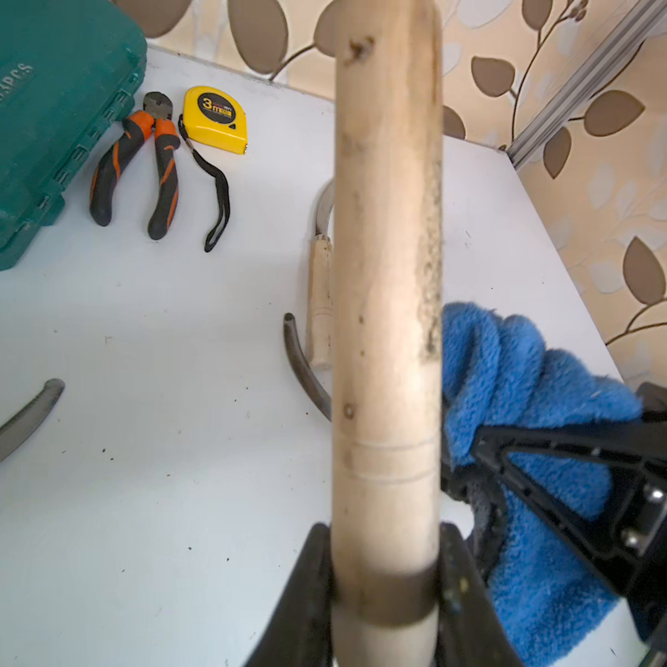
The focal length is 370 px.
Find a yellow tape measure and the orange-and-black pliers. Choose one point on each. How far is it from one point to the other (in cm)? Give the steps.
Yellow tape measure: at (214, 117), depth ≈ 35.8 cm
Orange-and-black pliers: at (150, 121), depth ≈ 33.1 cm
Difference across the image ≈ 4.7 cm
Depth difference = 35.8 - 33.1 = 2.7 cm
Distance = sqrt(difference across the image^2 + depth difference^2) = sqrt(4.7^2 + 2.7^2) = 5.4 cm
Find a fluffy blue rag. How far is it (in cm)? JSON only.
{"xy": [510, 383], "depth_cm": 14.8}
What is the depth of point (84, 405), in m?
0.238
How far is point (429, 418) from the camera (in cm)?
7.0
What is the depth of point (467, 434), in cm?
14.8
